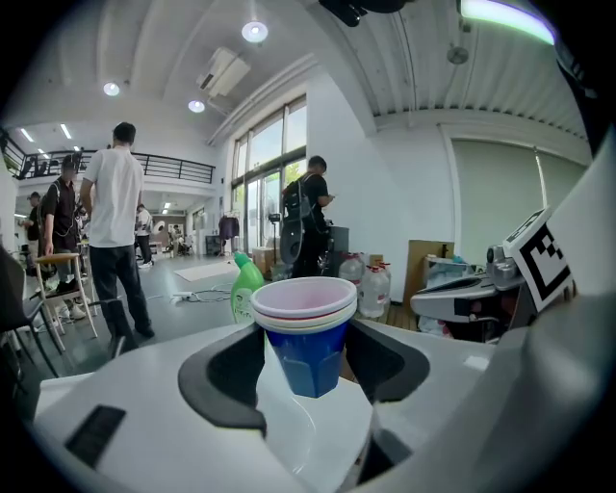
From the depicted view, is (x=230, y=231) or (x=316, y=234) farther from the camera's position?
(x=230, y=231)

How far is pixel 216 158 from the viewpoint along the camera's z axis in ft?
15.926

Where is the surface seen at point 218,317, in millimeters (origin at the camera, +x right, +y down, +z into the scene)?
(-850, 669, 1201)

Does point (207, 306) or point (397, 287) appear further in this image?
point (397, 287)

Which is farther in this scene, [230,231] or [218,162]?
[218,162]

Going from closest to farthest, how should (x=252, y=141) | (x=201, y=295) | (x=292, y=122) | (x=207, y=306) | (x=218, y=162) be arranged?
(x=207, y=306) < (x=201, y=295) < (x=292, y=122) < (x=252, y=141) < (x=218, y=162)

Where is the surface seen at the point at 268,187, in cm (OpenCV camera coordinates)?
(-106.2, -163.8, 369.9)

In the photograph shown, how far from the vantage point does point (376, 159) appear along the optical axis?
1.869 m

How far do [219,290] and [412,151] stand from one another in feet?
10.973

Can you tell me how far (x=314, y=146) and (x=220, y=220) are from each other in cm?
347.0

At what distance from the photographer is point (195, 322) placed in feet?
3.463

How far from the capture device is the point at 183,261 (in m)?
3.490

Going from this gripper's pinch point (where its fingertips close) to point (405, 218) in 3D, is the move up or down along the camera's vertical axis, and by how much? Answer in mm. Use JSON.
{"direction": "up", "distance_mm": 464}

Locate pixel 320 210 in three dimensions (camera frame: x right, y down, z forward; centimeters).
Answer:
(13.3, -39.5, 150.3)

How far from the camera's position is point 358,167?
6.684ft

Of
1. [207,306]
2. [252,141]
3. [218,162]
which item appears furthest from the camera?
[218,162]

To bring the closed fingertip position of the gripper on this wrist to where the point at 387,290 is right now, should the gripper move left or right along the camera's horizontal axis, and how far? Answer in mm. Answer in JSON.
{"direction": "right", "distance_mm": 871}

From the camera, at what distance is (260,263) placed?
8.690 ft

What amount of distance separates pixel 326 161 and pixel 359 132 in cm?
73.4

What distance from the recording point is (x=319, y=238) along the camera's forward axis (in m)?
1.506

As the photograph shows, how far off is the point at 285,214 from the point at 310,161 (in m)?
0.698

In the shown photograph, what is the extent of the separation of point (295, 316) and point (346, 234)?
74.45 inches

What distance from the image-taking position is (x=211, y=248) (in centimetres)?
474.1

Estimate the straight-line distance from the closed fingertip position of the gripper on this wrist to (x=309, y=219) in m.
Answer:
1.328

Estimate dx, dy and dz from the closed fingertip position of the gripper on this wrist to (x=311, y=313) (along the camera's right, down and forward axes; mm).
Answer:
(-5, -12, -22)

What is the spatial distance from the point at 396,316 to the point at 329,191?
82.35 inches

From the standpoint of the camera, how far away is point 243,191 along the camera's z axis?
427.1cm
